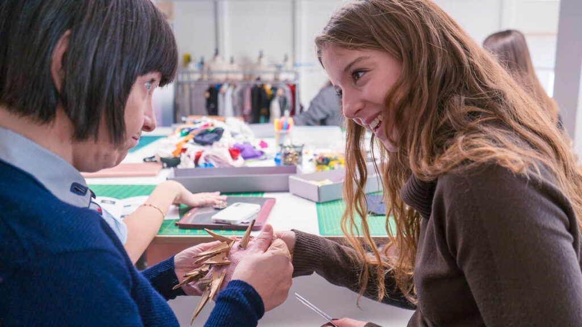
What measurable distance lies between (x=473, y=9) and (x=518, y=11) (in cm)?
69

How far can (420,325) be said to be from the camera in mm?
1037

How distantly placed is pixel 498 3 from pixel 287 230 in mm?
7052

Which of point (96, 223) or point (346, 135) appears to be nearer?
point (96, 223)

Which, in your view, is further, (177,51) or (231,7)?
(231,7)

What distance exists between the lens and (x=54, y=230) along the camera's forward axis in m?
0.67

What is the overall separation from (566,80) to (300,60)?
212 inches

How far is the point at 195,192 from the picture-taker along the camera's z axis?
75.5 inches

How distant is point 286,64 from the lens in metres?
7.09

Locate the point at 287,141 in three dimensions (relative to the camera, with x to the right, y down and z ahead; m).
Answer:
(-0.02, -0.13, 2.61)

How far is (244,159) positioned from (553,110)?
1.70 meters

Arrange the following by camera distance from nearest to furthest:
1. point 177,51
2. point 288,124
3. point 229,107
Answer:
point 177,51, point 288,124, point 229,107

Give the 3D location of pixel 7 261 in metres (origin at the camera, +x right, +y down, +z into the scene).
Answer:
(-0.42, 0.15, 0.67)

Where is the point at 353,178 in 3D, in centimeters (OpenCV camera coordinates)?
(20, 5, 143)

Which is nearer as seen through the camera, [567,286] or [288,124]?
[567,286]

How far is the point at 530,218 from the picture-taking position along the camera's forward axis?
0.71 m

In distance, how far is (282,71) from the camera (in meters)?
7.06

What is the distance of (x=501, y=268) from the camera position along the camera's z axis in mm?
724

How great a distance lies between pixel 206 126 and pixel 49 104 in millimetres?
2161

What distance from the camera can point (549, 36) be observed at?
6973 millimetres

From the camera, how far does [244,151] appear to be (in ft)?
8.84

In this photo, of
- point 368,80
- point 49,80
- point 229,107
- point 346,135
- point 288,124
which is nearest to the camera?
point 49,80

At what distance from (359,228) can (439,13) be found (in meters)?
0.83
